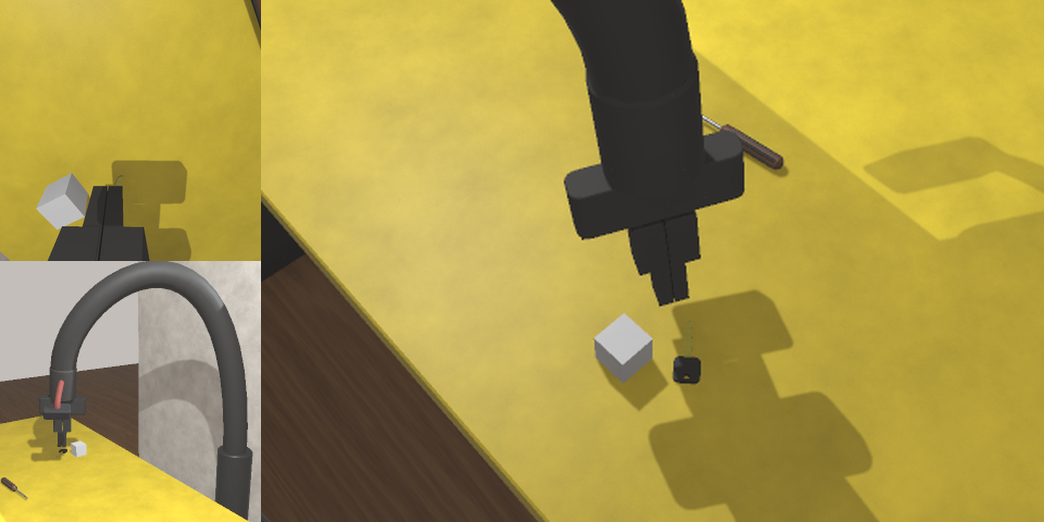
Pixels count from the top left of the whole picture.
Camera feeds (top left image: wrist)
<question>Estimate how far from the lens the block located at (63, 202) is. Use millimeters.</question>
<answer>Around 144 mm.</answer>
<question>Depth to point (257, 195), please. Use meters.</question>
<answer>0.211 m or so.</answer>
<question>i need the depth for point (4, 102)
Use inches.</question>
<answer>The camera is 5.4 in from point (4, 102).</answer>
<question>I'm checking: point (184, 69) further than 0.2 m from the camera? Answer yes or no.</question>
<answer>no</answer>
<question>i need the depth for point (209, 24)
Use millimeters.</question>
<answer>I'd say 138 mm.</answer>
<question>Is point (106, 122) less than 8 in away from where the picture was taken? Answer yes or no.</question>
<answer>yes</answer>
